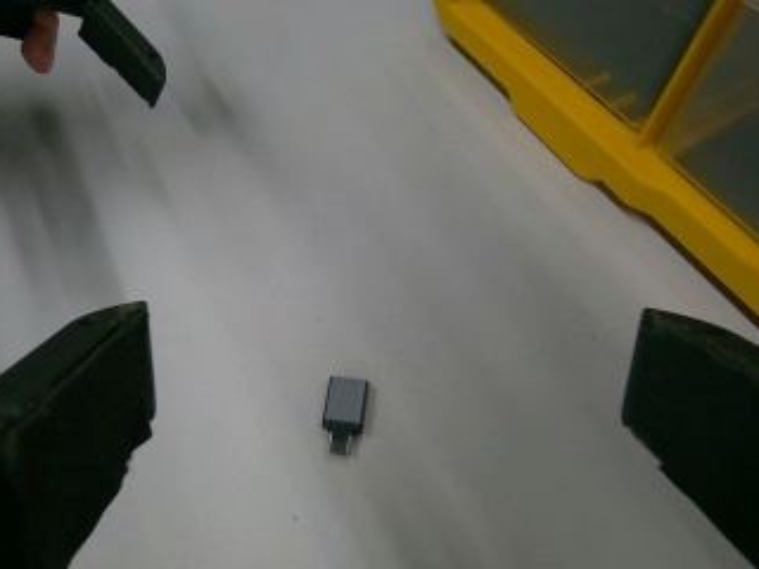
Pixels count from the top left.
To fit around the small dark adapter, the fingers should spread 1.4 cm.
The picture puts the small dark adapter at a depth of 18.2 cm.
The longest visible dimension of the small dark adapter is 2.6 cm.
